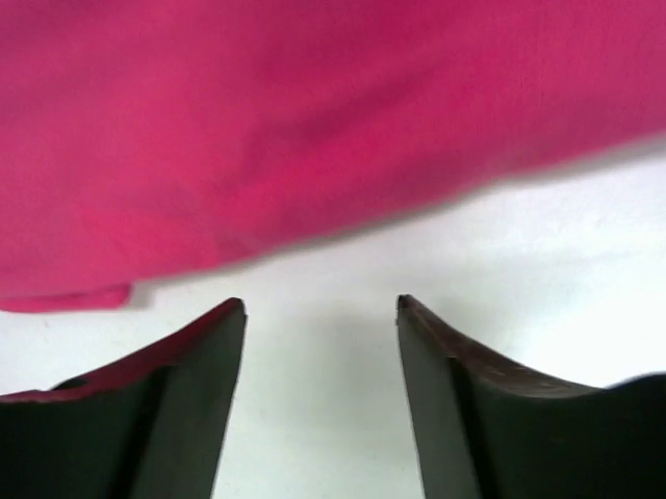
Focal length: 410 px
farther-by point [83, 266] vs point [615, 204]: 10 centimeters
